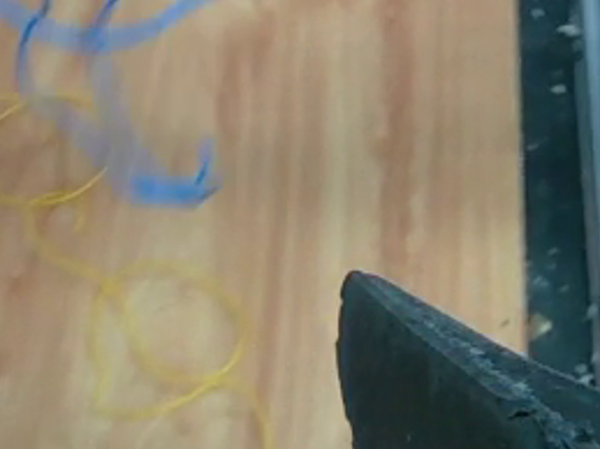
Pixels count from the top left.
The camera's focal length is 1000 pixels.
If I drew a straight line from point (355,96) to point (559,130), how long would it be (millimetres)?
Best guess: 113mm.
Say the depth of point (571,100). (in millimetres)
Approximately 623mm.
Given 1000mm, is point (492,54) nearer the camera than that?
Yes.
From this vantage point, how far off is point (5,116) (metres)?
Its depth is about 0.578m.
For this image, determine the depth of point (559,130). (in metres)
Roughly 0.610m from the viewpoint.
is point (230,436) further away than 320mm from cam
Yes.
